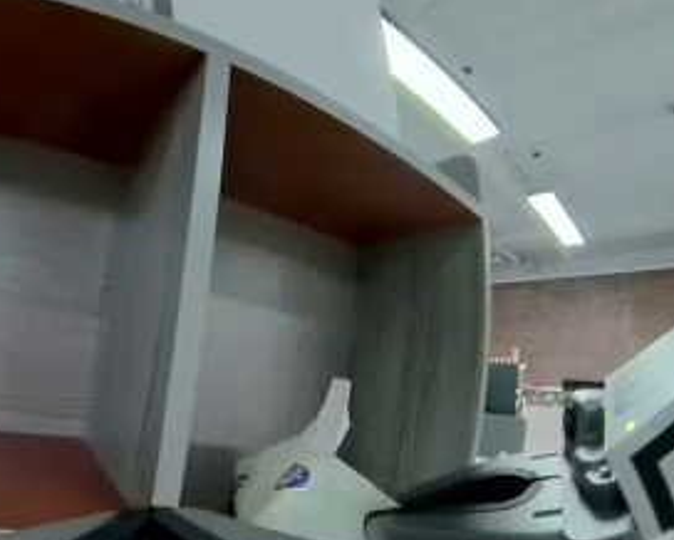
### Which object has the greater depth, pixel 135,216 or pixel 253,417?
Options: pixel 135,216 | pixel 253,417
pixel 253,417

### Would you say pixel 241,11 lies more than 90 cm from where the camera is?
Options: Yes | No
No

### dist pixel 410,424 to pixel 318,504?
Options: 15.6 cm | 27.8 cm | 88.2 cm | 49.5 cm
15.6 cm

### Distance to pixel 410,424 exceeds distance to pixel 318,504 by how much?
Options: 13.9 cm | 3.3 cm | 6.8 cm | 28.8 cm
13.9 cm

### Judging from the image, how far is pixel 253,417 from pixel 135,216?
Options: 19.3 cm | 11.8 cm
19.3 cm

